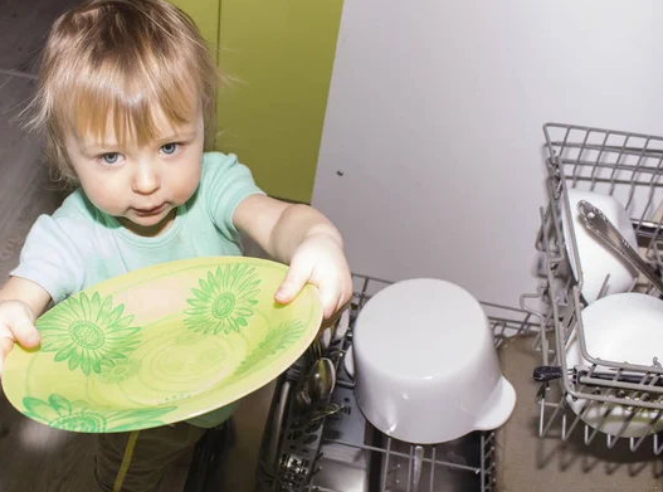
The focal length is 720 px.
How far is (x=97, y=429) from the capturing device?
52cm

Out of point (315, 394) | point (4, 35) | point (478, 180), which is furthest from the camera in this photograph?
point (4, 35)

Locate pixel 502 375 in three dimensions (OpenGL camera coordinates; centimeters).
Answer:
(22, -16, -90)

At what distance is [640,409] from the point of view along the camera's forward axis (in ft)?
2.26

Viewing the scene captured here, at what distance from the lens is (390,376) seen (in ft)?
2.56

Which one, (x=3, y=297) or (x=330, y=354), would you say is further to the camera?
(x=330, y=354)

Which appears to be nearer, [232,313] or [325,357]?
[232,313]

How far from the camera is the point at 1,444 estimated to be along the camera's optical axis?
1131 mm

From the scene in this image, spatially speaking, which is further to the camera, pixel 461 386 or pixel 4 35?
pixel 4 35

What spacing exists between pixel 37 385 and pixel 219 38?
0.63m

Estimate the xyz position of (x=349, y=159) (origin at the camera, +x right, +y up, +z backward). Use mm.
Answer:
(27, 135, -1126)

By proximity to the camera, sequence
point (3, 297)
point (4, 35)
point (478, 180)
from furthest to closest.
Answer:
point (4, 35) > point (478, 180) > point (3, 297)

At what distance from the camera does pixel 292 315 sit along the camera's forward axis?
0.62 m

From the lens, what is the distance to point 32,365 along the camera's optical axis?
1.98 feet

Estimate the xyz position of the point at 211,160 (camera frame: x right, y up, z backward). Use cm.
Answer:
(-14, 10, -87)

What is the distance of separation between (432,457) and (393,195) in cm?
43

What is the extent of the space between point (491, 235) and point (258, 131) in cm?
41

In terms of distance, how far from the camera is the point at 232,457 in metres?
0.91

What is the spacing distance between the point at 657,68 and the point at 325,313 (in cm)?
56

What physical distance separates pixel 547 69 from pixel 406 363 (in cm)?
44

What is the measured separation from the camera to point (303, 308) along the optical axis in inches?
24.2

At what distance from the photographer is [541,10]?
2.94 feet

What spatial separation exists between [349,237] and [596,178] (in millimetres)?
429
